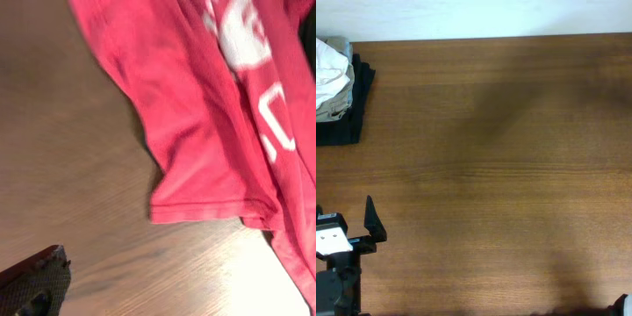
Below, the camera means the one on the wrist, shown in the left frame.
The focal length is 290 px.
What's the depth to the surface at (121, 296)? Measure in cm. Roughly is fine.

Approx. 24 centimeters

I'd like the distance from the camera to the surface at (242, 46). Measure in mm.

Approx. 233 millimeters

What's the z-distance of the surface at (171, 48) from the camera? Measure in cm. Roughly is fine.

Approx. 24 centimeters

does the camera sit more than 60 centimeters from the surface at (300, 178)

Nope

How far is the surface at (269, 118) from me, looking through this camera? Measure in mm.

Approx. 235 millimeters

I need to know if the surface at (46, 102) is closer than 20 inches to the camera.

Yep

